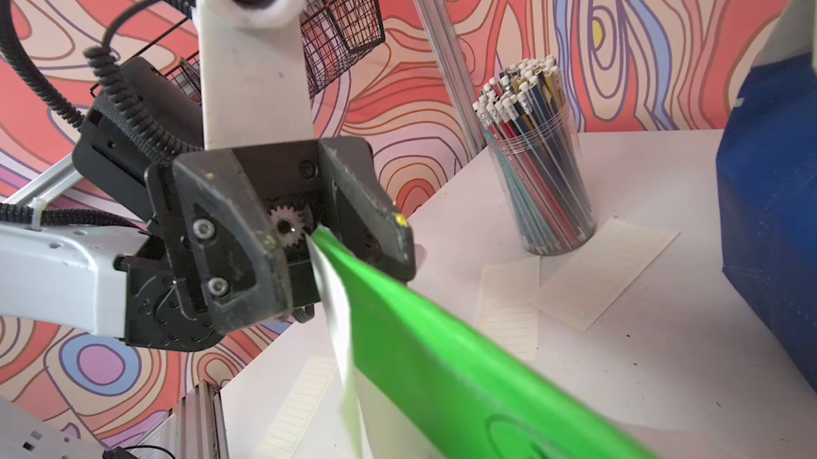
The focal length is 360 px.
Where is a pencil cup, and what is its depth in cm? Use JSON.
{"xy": [538, 157], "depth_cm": 36.4}
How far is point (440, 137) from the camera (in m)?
0.747
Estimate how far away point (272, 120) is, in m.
0.159
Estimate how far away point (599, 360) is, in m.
0.318
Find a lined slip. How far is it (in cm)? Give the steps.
Position in the image: (609, 262)
Endpoints: (555, 317), (641, 227)
Span in the image = sqrt((641 - 555)^2 + (317 - 227)^2) = 124 px
Physical span ≈ 13.9 cm
Depth = focal length * physical span / span in the image = 360 * 13.9 / 124 = 40.4 cm
